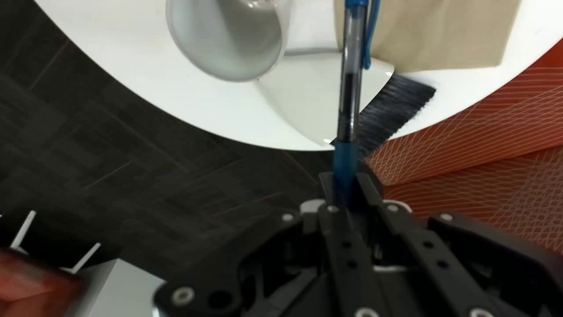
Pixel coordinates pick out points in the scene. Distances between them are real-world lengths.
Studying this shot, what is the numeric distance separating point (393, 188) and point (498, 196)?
315mm

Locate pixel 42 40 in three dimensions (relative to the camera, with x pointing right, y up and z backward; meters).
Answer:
(-1.099, 0.543, -1.468)

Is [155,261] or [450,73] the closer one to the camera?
[450,73]

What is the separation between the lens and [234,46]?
29.1 cm

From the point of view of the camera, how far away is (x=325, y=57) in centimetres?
37.3

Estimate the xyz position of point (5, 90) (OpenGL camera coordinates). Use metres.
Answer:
(-1.523, 0.377, -1.765)

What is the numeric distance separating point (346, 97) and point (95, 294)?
384.3 centimetres

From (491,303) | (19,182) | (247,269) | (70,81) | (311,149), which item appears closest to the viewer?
(491,303)

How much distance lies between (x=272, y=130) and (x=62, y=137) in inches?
80.52

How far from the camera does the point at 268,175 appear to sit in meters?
1.996

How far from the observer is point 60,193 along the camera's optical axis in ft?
8.430

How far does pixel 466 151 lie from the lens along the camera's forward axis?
988 mm

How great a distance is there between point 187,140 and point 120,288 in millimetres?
2406

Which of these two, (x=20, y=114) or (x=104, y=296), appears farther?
(x=104, y=296)

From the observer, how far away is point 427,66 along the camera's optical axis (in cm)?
36.3

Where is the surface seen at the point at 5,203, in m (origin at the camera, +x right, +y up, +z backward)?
(-2.480, -0.385, -2.875)

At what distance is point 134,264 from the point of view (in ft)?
11.707

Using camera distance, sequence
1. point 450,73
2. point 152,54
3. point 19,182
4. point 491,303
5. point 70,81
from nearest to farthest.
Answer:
point 491,303, point 450,73, point 152,54, point 70,81, point 19,182

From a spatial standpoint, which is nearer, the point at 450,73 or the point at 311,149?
the point at 450,73

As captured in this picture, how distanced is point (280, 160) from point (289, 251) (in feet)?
5.746

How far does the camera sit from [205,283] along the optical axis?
0.088 metres

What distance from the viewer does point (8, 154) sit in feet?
7.408

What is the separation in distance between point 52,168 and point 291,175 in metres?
1.731
